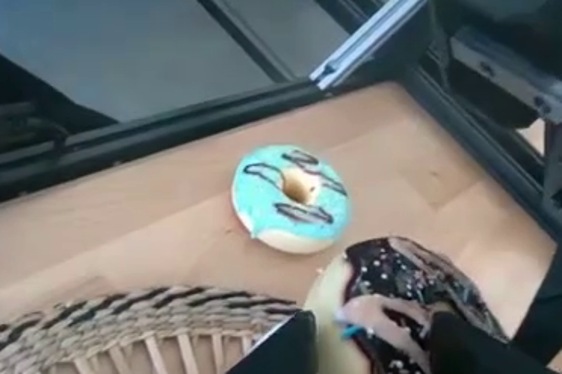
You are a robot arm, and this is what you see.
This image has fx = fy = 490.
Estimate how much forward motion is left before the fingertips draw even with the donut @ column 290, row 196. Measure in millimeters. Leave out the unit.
230

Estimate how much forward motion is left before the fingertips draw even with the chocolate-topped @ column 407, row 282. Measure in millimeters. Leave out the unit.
12

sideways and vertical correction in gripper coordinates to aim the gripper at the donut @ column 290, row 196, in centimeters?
left by 3.2, then down by 2.4

